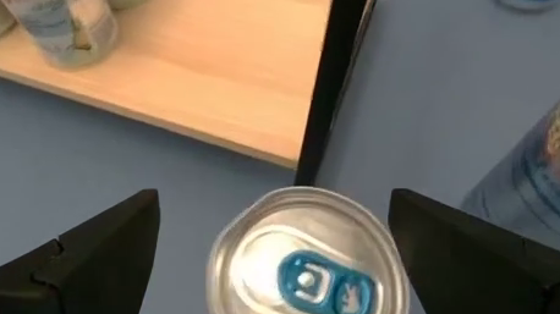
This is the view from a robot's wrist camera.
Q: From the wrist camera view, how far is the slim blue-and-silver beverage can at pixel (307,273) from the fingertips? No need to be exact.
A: 27 millimetres
